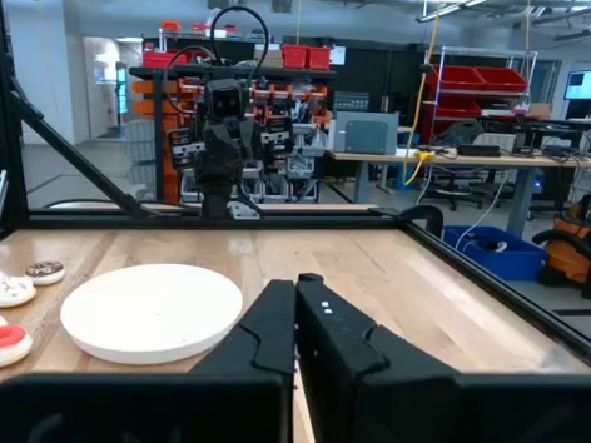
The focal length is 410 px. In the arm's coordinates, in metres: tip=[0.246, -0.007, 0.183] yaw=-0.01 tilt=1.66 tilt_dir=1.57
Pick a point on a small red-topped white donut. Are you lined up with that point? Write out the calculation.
Small red-topped white donut: pixel (3, 347)
Spot straight below the gripper: below the picture
Offset right in the picture ≈ -0.237 m
Offset up in the picture ≈ 0.220 m
Picture right, in the arm's axes = (cos(yaw), sin(yaw)) = (cos(-0.01), sin(-0.01)) = (1.000, -0.010)
Picture up, in the arm's axes = (-sin(yaw), cos(yaw)) = (0.010, 1.000)
Move = offset right * picture right + offset up * picture up = -0.237 * (1.000, -0.010) + 0.220 * (0.010, 1.000) = (-0.235, 0.222) m
New position = tip + move = (0.246, -0.007) + (-0.235, 0.222) = (0.011, 0.215) m
Length of the move = sqrt((-0.235)^2 + 0.222^2) = 0.323 m
Lined up (within 0.02 m)? 0.323 >= 0.02, so no
